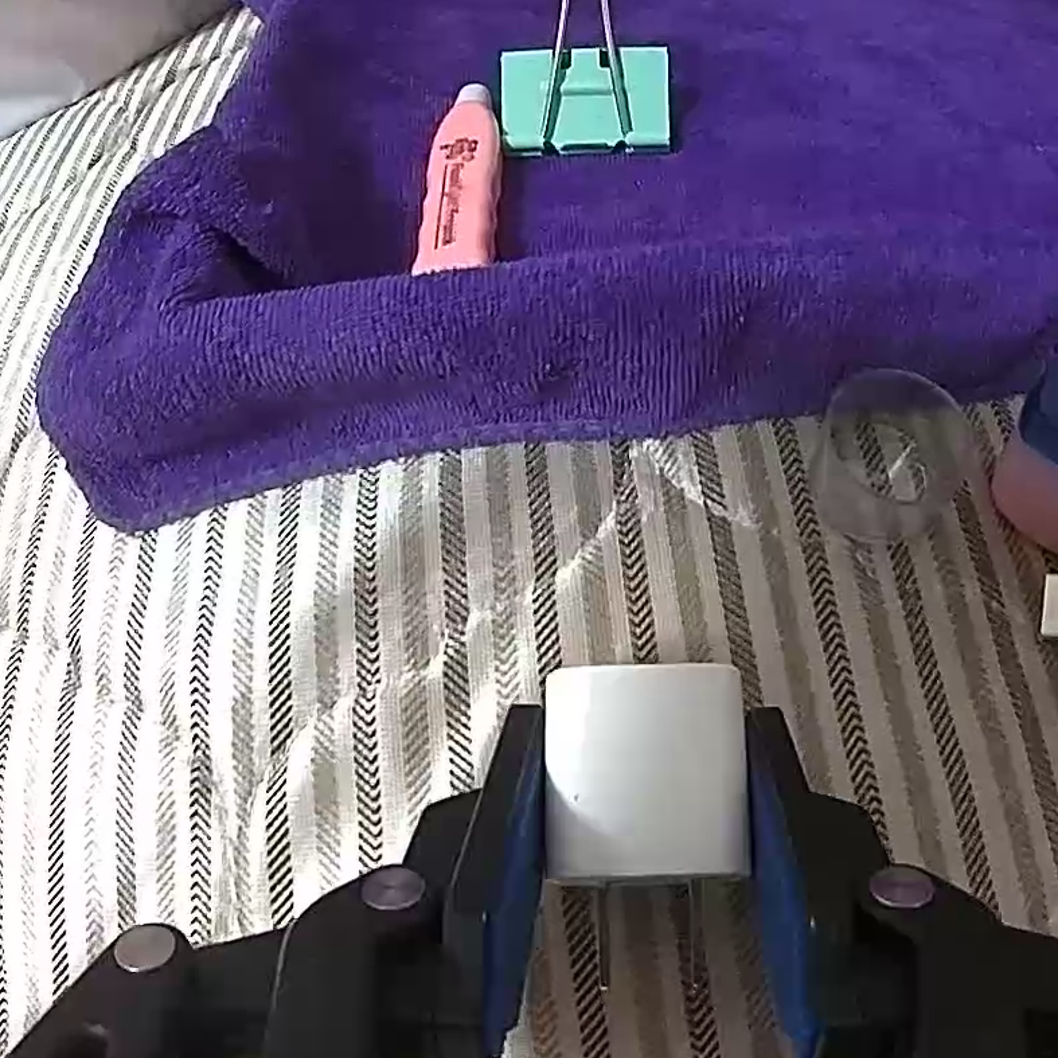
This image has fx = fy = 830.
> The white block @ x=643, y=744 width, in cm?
Approx. 2.6cm
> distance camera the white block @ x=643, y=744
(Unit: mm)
Approx. 104mm
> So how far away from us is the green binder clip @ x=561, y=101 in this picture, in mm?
Approx. 181mm
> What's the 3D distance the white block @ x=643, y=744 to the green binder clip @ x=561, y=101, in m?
Approx. 0.153m
